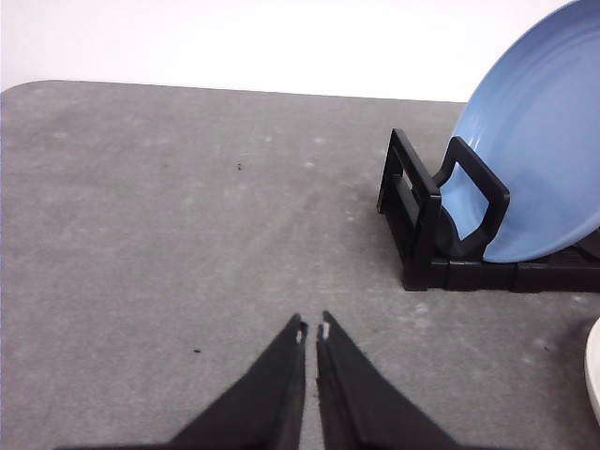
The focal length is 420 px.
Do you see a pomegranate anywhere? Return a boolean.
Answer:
false
